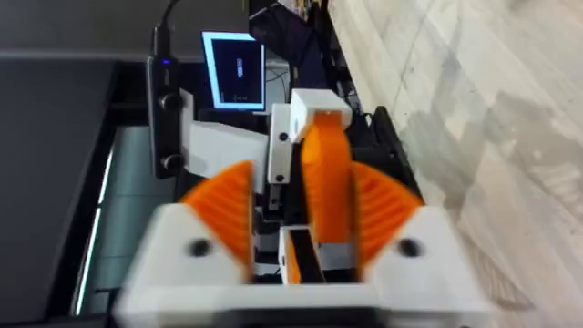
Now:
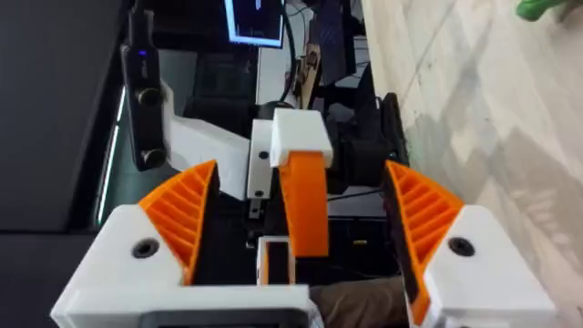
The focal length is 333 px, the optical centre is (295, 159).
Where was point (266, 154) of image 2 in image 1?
[285, 135]
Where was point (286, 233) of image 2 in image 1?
[306, 221]
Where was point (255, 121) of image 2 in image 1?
[274, 103]
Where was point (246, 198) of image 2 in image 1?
[266, 187]
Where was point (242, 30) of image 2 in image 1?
[226, 97]
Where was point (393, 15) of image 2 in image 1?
[372, 43]
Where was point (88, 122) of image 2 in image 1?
[73, 200]
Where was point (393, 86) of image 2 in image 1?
[381, 100]
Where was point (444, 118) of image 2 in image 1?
[435, 107]
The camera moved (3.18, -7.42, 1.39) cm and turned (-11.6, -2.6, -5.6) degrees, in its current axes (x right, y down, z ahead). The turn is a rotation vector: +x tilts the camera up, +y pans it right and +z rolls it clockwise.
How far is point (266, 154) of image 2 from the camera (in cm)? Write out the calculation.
Same point in image 1: (285, 135)
Lens distortion: small
Corrected for the turn = (285, 135) rotated by (11.6, 2.6, 5.6) degrees = (306, 65)
Shift in y = 65 − 154 = -89 px
Pixels from centre = 65 − 159 = -94 px
Depth = (focal length × move down − pixels from centre × move ahead) ÷ shift = (333 × (-7.42) − (-94) × 1.39) ÷ (-89) = (-2470.86 − (-130.66)) ÷ (-89) = -2340.2 ÷ (-89) = 26.3 cm
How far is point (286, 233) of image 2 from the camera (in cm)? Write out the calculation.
Same point in image 1: (306, 221)
Lens distortion: small
Corrected for the turn = (306, 221) rotated by (11.6, 2.6, 5.6) degrees = (318, 155)
Shift in y = 155 − 233 = -78 px
Pixels from centre = 155 − 159 = -4 px
Depth = (focal length × move down − pixels from centre × move ahead) ÷ shift = (333 × (-7.42) − (-4) × 1.39) ÷ (-78) = (-2470.86 − (-5.56)) ÷ (-78) = -2465.3 ÷ (-78) = 31.6 cm
